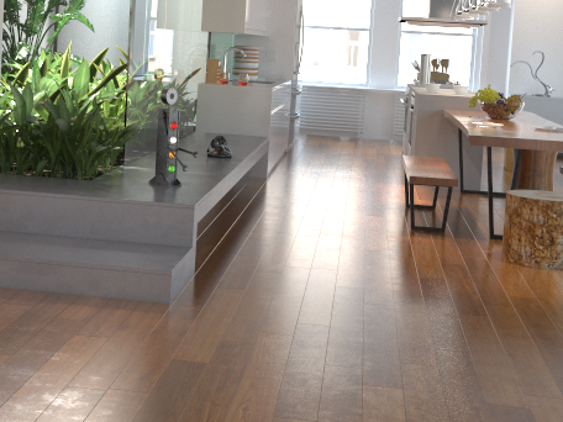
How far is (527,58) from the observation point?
14028mm

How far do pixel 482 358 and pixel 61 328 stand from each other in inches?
67.1

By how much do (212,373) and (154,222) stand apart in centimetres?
167

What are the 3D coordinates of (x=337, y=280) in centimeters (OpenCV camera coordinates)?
(29, 36, 581)

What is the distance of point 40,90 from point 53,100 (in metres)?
0.21

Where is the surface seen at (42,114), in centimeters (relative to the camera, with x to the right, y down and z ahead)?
(-145, -58, 652)

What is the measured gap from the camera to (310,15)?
14.8 m

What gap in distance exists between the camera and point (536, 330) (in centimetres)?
510

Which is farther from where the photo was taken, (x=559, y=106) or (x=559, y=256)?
(x=559, y=106)

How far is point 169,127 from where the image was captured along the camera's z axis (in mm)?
6177

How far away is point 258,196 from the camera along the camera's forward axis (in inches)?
342

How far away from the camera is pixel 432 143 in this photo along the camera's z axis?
9.97 m

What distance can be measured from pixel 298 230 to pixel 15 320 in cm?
299

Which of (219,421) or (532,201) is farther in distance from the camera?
(532,201)

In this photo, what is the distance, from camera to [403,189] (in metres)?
9.74

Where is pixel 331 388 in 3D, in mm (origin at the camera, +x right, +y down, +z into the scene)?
(173, 628, 4018)

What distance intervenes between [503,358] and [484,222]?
364 centimetres

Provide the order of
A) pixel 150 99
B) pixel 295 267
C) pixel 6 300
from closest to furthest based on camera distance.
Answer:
pixel 6 300 → pixel 295 267 → pixel 150 99

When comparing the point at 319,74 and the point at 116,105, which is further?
the point at 319,74

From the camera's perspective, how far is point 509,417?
3864 millimetres

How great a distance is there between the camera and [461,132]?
31.7 ft

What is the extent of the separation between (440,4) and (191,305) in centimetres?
770

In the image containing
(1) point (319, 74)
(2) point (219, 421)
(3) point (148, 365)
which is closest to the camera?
(2) point (219, 421)
